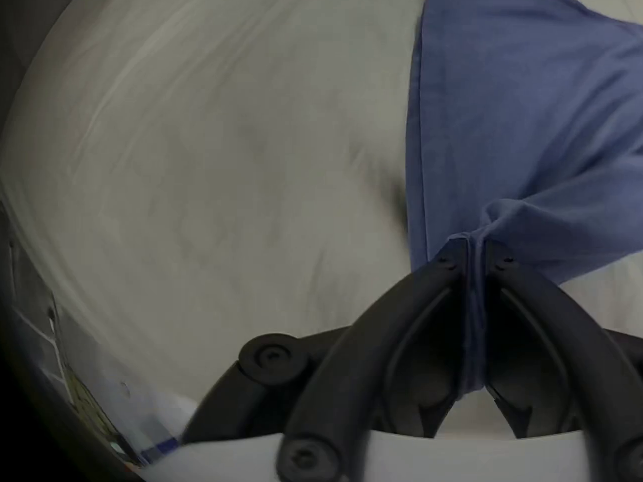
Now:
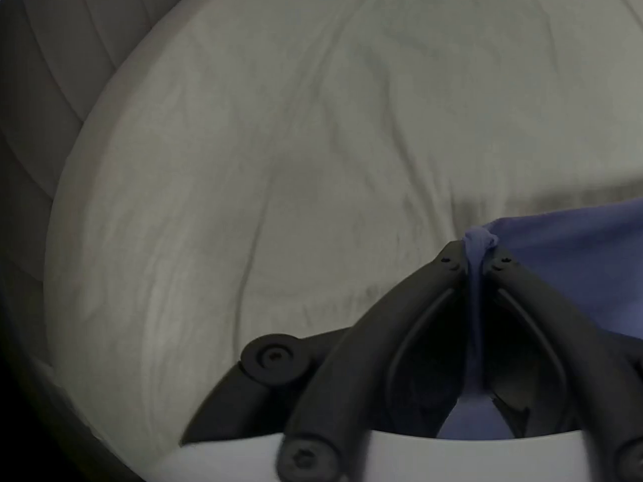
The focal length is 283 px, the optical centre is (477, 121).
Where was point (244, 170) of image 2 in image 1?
out of view
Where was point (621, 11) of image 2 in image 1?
out of view
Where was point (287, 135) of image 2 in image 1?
out of view
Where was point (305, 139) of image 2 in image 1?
out of view
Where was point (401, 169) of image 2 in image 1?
out of view
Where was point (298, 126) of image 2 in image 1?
out of view
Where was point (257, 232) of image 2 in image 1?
out of view
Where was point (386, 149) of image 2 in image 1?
out of view
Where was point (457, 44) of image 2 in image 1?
out of view
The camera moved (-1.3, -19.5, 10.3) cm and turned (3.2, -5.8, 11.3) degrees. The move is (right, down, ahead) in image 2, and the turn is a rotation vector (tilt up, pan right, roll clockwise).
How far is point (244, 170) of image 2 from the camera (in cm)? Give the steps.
In image 1: out of view, so can't triangulate
Depth by eye ≈ 19.5 cm
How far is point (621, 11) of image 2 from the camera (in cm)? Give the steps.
In image 1: out of view, so can't triangulate
Depth by eye ≈ 50.8 cm
